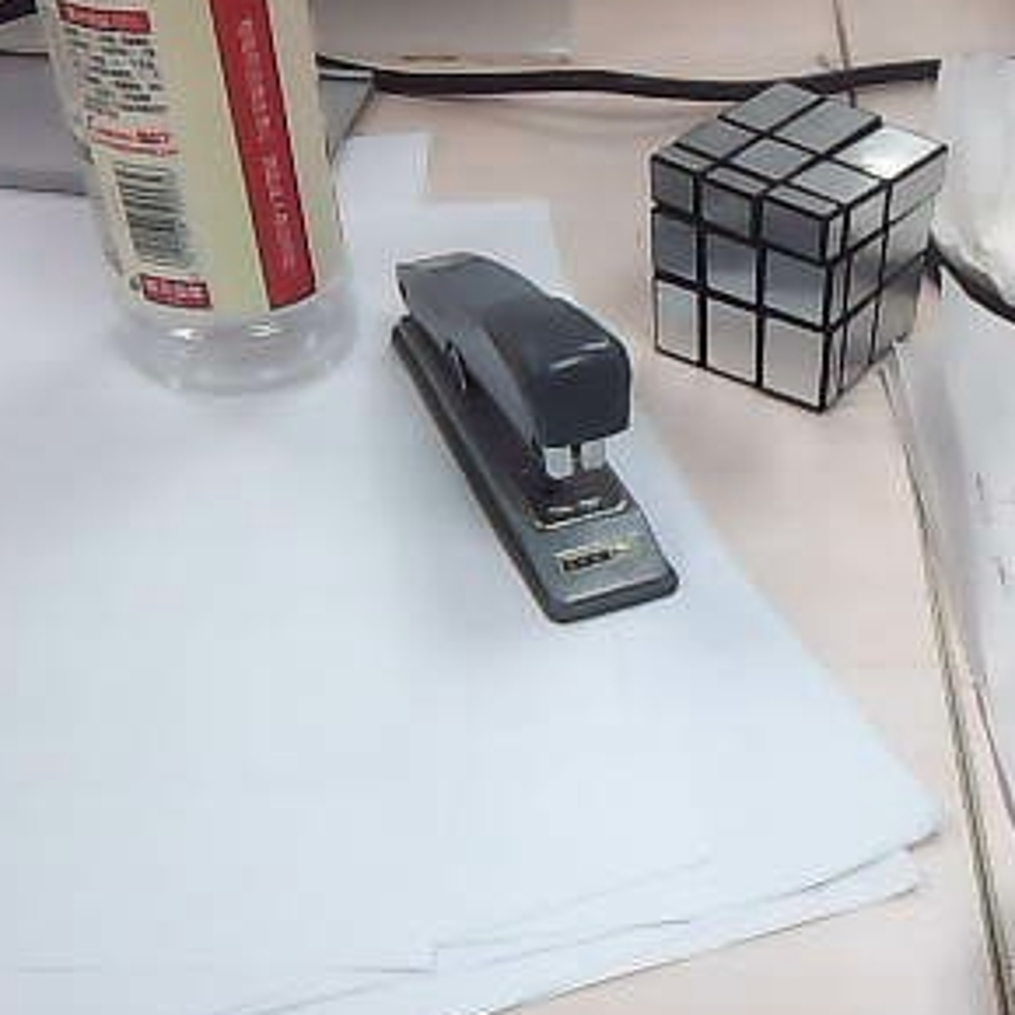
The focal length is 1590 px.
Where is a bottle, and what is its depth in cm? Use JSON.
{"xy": [180, 36], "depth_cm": 37.0}
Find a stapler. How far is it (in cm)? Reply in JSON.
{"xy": [523, 383], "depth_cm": 35.8}
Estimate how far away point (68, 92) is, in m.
0.391
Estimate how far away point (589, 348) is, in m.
0.357
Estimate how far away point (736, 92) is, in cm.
56.6
